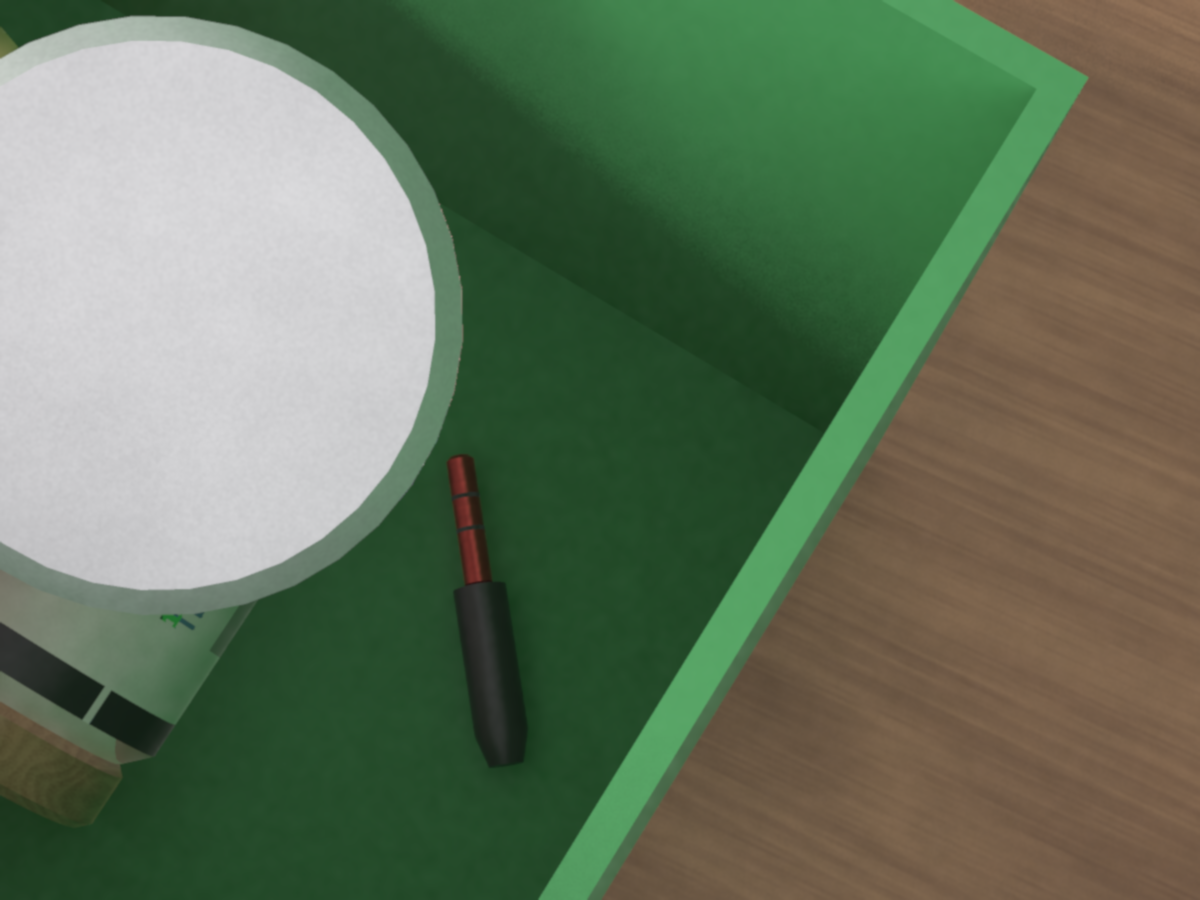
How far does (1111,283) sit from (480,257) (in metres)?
0.146

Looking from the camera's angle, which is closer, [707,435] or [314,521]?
[314,521]

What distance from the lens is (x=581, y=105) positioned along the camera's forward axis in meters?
0.382

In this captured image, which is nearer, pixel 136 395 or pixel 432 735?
pixel 136 395

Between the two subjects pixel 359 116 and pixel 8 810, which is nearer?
pixel 359 116

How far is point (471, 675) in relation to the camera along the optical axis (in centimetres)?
46.8

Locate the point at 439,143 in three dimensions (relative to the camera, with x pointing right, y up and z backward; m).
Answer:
(-0.034, 0.065, -0.456)

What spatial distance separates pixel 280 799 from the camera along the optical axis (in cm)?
47.2

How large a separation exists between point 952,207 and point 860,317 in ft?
0.242

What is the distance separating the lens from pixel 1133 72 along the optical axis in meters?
0.510

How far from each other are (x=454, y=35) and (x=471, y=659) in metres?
0.144

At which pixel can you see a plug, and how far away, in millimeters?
[485,630], 468 millimeters

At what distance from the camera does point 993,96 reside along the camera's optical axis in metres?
0.285

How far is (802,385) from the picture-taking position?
0.464 metres

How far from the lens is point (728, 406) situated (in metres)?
0.490

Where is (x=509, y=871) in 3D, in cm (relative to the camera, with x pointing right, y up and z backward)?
(-2.0, -9.2, -46.8)

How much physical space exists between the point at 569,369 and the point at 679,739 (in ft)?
0.788

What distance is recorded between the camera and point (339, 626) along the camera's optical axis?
48.0cm
